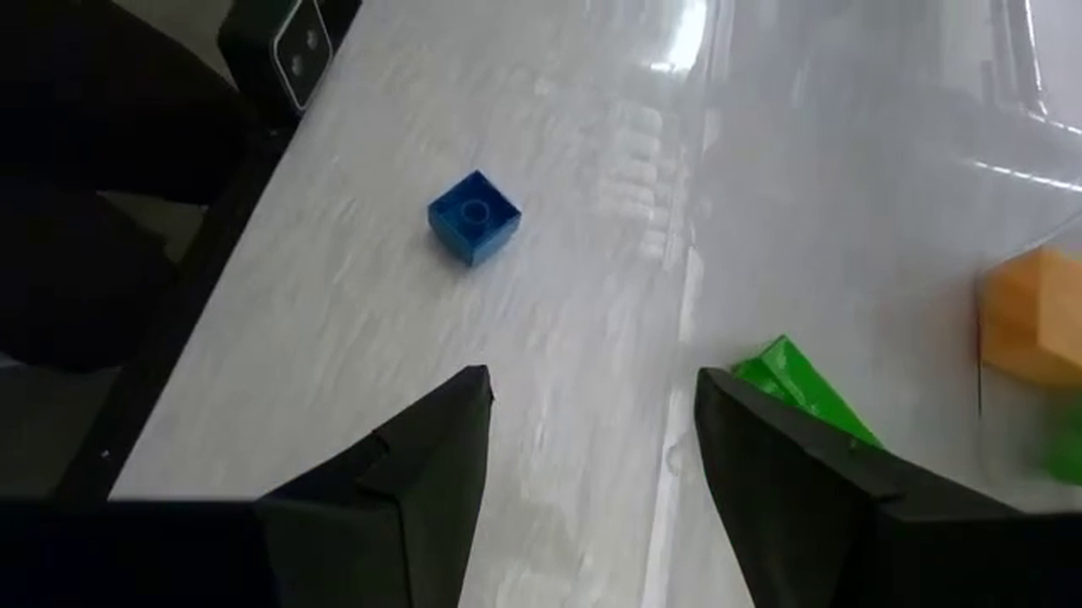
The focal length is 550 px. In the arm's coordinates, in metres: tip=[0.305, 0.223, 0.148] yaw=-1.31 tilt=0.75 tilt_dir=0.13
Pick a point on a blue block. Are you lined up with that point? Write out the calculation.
Blue block: pixel (475, 217)
Where the gripper would land if it went straight down: (525, 468)
Offset right in the image ≈ -0.028 m
Offset up in the image ≈ 0.111 m
Image right, in the arm's axes = (cos(yaw), sin(yaw)) = (cos(-1.31), sin(-1.31)) = (0.258, -0.966)
Image up, in the arm's axes = (-sin(yaw), cos(yaw)) = (0.966, 0.258)
Move = offset right * image right + offset up * image up = -0.028 * (0.258, -0.966) + 0.111 * (0.966, 0.258) = (0.100, 0.056) m
Target = tip + move = (0.305, 0.223) + (0.100, 0.056) = (0.405, 0.279) m
Length of the move = sqrt(0.100^2 + 0.056^2) = 0.115 m
Lined up (within 0.02 m)? 0.115 >= 0.02, so no
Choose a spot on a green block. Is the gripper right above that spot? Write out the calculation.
Green block: pixel (780, 370)
Where the gripper would land if it went straight down: (525, 468)
Offset right in the image ≈ 0.114 m
Offset up in the image ≈ 0.042 m
Image right, in the arm's axes = (cos(yaw), sin(yaw)) = (cos(-1.31), sin(-1.31)) = (0.258, -0.966)
Image up, in the arm's axes = (-sin(yaw), cos(yaw)) = (0.966, 0.258)
Move = offset right * image right + offset up * image up = 0.114 * (0.258, -0.966) + 0.042 * (0.966, 0.258) = (0.070, -0.099) m
Target = tip + move = (0.305, 0.223) + (0.070, -0.099) = (0.375, 0.124) m
Length of the move = sqrt(0.070^2 + (-0.099)^2) = 0.121 m
Lined up (within 0.02 m)? 0.121 >= 0.02, so no
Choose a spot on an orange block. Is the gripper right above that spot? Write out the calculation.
Orange block: pixel (1032, 298)
Where the gripper would land if it went straight down: (525, 468)
Offset right in the image ≈ 0.268 m
Offset up in the image ≈ 0.089 m
Image right, in the arm's axes = (cos(yaw), sin(yaw)) = (cos(-1.31), sin(-1.31)) = (0.258, -0.966)
Image up, in the arm's axes = (-sin(yaw), cos(yaw)) = (0.966, 0.258)
Move = offset right * image right + offset up * image up = 0.268 * (0.258, -0.966) + 0.089 * (0.966, 0.258) = (0.155, -0.236) m
Target = tip + move = (0.305, 0.223) + (0.155, -0.236) = (0.460, -0.013) m
Length of the move = sqrt(0.155^2 + (-0.236)^2) = 0.282 m
Lined up (within 0.02 m)? 0.282 >= 0.02, so no
